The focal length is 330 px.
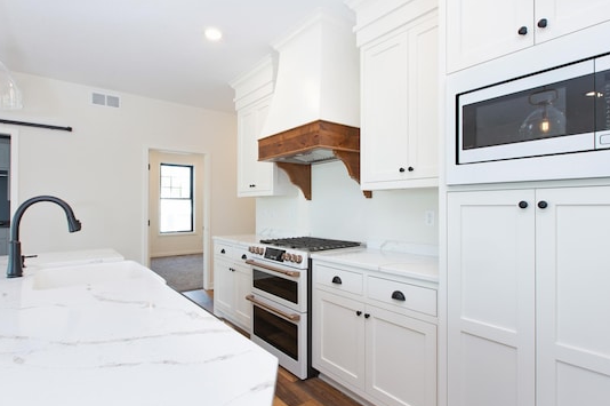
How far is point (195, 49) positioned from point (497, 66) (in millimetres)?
2551

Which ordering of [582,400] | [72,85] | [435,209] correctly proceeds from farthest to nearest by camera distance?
[72,85] → [435,209] → [582,400]

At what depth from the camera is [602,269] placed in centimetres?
116

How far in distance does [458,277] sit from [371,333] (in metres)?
0.69

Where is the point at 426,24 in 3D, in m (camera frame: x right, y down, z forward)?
(0.71, -1.04, 1.96)

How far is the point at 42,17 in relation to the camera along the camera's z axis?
8.26 feet

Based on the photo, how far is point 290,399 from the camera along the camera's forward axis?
7.14 ft

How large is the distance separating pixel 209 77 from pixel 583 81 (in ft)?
10.9

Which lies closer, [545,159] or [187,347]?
[187,347]

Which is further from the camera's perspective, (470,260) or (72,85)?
(72,85)

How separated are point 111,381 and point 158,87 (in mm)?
4028

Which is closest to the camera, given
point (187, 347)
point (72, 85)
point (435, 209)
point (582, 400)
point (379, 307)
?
point (187, 347)

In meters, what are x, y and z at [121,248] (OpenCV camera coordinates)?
(-2.29, 0.57, 4.17)

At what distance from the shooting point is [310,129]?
95.6 inches

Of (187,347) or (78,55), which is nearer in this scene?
(187,347)

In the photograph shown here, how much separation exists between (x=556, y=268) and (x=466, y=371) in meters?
0.61

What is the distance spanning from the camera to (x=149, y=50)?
305 cm

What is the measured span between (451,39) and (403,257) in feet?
4.29

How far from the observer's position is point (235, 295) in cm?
334

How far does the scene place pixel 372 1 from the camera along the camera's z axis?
220 cm

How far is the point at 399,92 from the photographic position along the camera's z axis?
2088 mm

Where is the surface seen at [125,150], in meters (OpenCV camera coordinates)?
(-2.26, -0.66, 4.21)

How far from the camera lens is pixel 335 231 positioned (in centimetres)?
308
